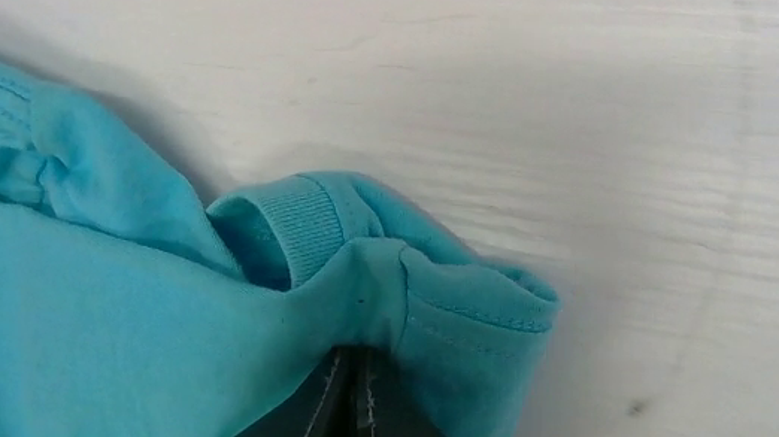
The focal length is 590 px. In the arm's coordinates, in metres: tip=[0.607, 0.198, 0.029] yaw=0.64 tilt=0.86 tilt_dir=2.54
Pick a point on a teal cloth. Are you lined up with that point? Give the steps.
Teal cloth: at (88, 313)
Going straight down, the gripper lands at: (360, 358)
Gap right in the picture: about -0.083 m
Gap up in the picture: about 0.009 m
Picture right, in the arm's axes = (cos(yaw), sin(yaw)) = (cos(0.64), sin(0.64)) = (0.802, 0.597)
Picture up, in the arm's axes = (-sin(yaw), cos(yaw)) = (-0.597, 0.802)
Move = gap right * picture right + gap up * picture up = -0.083 * (0.802, 0.597) + 0.009 * (-0.597, 0.802) = (-0.072, -0.042) m
Target = tip + move = (0.607, 0.198) + (-0.072, -0.042) = (0.535, 0.156) m
Length of the move = sqrt((-0.072)^2 + (-0.042)^2) = 0.083 m
Lined up (within 0.02 m)? 0.083 >= 0.02, so no
